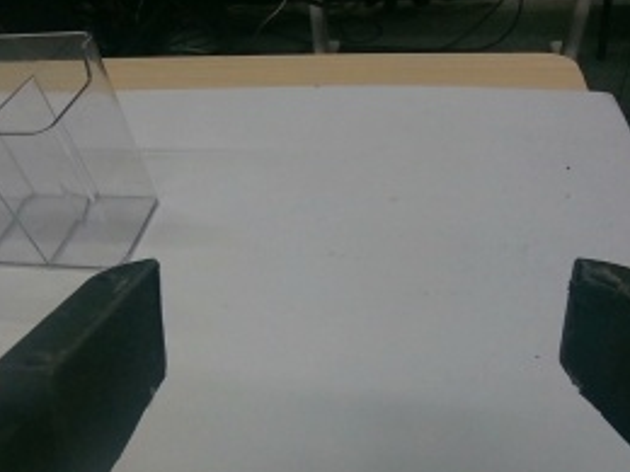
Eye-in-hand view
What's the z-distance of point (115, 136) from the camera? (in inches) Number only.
10.3
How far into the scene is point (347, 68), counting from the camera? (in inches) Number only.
17.7
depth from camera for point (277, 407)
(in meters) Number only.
0.213
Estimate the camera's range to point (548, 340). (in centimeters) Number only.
22.5
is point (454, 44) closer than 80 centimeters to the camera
No
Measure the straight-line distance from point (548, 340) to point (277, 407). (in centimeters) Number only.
12.0
